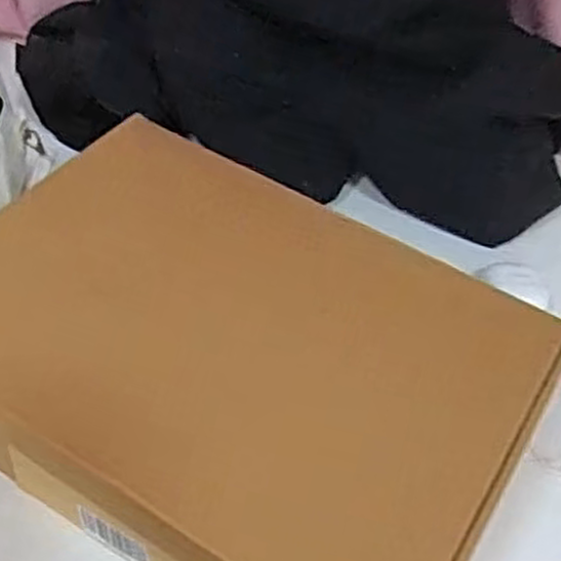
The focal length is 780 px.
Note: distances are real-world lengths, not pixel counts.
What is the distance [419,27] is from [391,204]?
0.490 ft

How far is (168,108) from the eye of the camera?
27.78 inches

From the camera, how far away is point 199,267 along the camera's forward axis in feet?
1.902

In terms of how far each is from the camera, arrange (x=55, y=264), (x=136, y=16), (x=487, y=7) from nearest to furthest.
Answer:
(x=55, y=264) < (x=487, y=7) < (x=136, y=16)

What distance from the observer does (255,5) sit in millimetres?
703

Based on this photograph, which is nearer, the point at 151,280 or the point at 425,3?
the point at 151,280

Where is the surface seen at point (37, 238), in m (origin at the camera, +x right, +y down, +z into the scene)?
(-0.169, -0.029, 0.539)

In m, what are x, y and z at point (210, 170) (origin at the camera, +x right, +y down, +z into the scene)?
(-0.052, -0.081, 0.585)

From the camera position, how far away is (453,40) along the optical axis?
26.23 inches

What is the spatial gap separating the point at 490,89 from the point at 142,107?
300 mm

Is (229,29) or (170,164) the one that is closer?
(170,164)

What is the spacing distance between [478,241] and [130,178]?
30.5 centimetres

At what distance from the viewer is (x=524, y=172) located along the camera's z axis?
2.213 ft

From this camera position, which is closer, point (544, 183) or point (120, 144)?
point (120, 144)

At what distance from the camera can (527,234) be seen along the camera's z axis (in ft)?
2.292

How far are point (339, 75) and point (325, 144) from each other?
0.196 feet

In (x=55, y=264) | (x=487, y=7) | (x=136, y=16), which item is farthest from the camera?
(x=136, y=16)

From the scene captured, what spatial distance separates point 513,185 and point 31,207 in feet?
1.295

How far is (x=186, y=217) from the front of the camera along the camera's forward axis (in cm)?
58.0

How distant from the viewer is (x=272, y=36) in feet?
2.304

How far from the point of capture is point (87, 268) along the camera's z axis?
1.817 ft

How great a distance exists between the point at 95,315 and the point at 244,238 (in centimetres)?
12.3

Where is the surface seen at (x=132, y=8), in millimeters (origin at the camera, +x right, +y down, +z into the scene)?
(-135, -246, 722)
